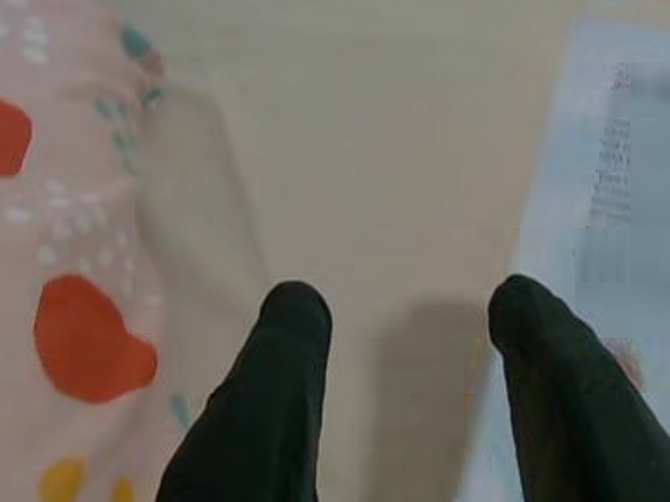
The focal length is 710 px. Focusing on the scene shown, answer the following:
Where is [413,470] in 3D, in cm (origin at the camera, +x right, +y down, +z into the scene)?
(3.0, 8.5, 27.9)

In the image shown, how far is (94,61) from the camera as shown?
40.4cm

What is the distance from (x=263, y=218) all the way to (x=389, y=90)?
0.557 ft

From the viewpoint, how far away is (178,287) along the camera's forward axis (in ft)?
1.25

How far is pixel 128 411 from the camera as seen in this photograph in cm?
23.9

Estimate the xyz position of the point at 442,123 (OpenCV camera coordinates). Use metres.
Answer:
(0.075, -0.089, 0.486)

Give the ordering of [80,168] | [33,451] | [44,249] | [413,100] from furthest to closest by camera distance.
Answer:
1. [413,100]
2. [80,168]
3. [44,249]
4. [33,451]

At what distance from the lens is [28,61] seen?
34.7cm

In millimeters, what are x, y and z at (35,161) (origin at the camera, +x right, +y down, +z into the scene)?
(-123, -37, 292)

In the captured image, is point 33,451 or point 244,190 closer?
point 33,451

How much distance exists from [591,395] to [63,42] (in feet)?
1.26

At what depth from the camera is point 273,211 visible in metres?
0.43

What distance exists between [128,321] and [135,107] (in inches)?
8.50

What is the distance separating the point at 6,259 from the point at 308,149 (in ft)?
0.86

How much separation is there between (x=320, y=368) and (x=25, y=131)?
254 millimetres

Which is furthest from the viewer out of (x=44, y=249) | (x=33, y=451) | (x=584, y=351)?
(x=44, y=249)

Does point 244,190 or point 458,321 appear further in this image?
point 244,190

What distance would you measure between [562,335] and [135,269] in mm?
252

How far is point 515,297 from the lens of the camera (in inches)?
3.84

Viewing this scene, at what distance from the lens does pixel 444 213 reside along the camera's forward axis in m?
0.41

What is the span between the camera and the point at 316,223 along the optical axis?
1.360 ft

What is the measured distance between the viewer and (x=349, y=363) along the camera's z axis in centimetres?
33.0

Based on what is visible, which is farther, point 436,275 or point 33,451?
point 436,275
